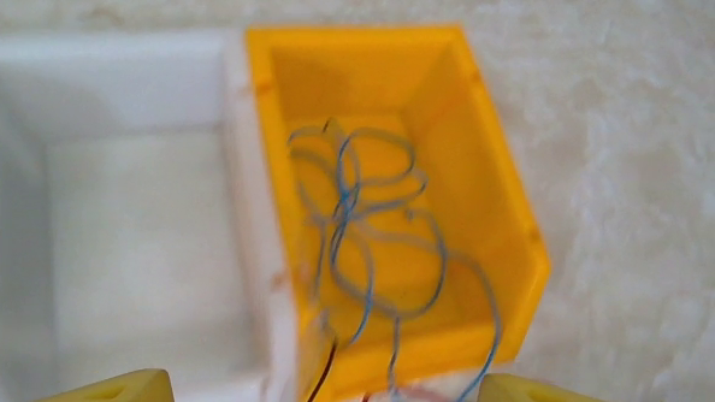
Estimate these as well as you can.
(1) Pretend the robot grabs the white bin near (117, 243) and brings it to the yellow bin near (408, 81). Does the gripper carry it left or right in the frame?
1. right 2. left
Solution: 1.
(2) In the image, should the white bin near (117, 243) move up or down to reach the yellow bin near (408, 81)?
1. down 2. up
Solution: 2.
